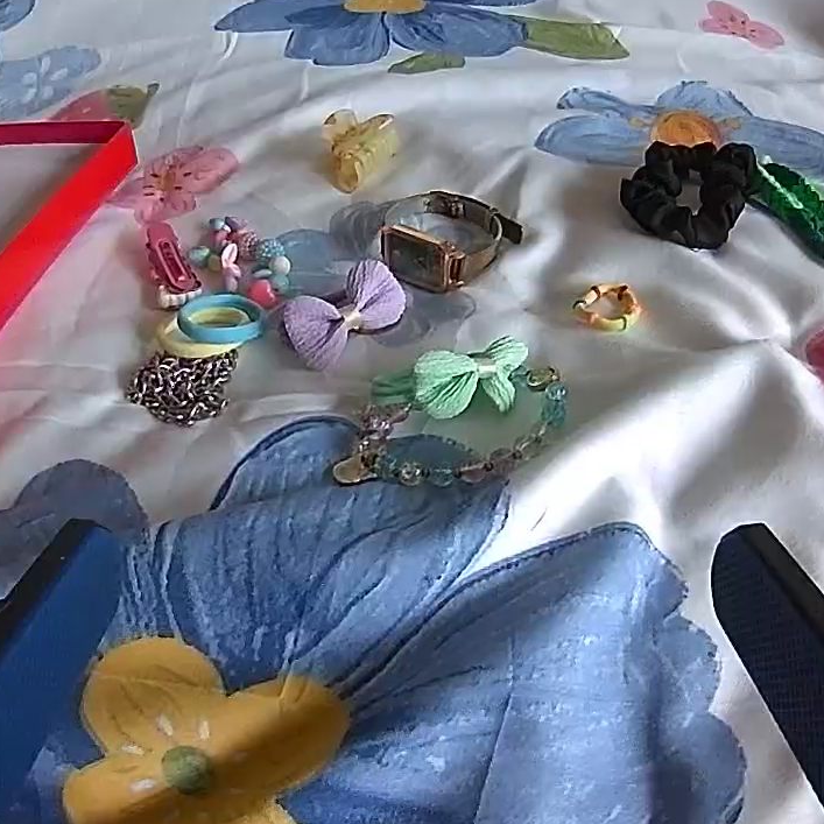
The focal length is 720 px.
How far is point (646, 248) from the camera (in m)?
0.307
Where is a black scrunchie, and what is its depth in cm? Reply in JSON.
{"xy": [723, 169], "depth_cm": 31.2}
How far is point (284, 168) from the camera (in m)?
0.390
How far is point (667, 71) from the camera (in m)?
0.462
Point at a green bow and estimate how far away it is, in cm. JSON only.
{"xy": [444, 380], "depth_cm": 22.5}
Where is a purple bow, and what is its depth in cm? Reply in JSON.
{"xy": [373, 301], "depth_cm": 27.6}
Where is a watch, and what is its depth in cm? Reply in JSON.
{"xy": [431, 253], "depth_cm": 30.4}
